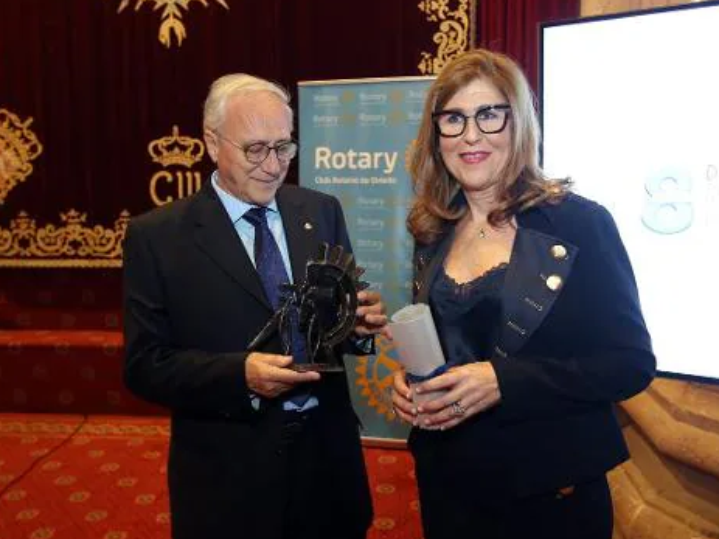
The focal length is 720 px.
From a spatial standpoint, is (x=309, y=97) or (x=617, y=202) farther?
(x=309, y=97)

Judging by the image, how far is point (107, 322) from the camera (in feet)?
16.4

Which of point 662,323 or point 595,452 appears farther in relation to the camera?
point 662,323

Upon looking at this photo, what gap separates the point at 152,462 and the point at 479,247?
3.00 metres

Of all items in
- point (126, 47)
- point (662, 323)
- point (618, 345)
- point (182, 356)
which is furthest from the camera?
point (126, 47)

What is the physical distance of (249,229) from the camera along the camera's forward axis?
1.86 metres

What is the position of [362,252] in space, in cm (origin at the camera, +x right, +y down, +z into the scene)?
(2, -9, 390)

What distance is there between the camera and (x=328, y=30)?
14.7 ft

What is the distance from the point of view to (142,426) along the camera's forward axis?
4.46 meters

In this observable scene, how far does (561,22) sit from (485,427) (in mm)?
1433

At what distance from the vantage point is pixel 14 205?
16.1 ft

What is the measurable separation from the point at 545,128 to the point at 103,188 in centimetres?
336

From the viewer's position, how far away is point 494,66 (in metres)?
1.44

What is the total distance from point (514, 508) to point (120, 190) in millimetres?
3984

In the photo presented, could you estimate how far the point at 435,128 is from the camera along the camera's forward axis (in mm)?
1539

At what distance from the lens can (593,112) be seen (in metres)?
2.20

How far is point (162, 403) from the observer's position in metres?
1.72

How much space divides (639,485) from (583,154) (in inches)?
46.6

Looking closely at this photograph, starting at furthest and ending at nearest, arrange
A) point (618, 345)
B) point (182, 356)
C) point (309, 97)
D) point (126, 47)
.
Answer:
point (126, 47)
point (309, 97)
point (182, 356)
point (618, 345)

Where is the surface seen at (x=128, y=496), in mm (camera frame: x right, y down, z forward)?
(-1109, 1089, 3519)

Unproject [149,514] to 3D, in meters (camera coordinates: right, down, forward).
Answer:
(-0.95, 1.11, 3.31)

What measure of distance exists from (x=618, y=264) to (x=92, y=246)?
4.16 meters

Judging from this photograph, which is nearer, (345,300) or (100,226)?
(345,300)
